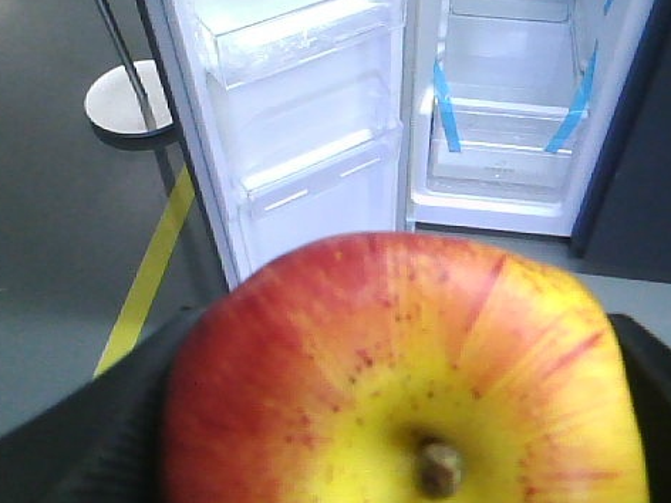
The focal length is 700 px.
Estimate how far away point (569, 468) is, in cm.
8.5
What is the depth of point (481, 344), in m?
0.091
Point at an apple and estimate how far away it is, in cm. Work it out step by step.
Position in the image: (397, 390)
Edges: (168, 391), (627, 391)
Size in the image = 627 - 168 = 459 px
Physical size ≈ 6.0 cm
Depth = focal length * physical size / size in the image = 700 * 6.0 / 459 = 9.2 cm
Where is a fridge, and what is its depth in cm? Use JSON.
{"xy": [397, 49], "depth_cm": 105.7}
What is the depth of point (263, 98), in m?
0.997
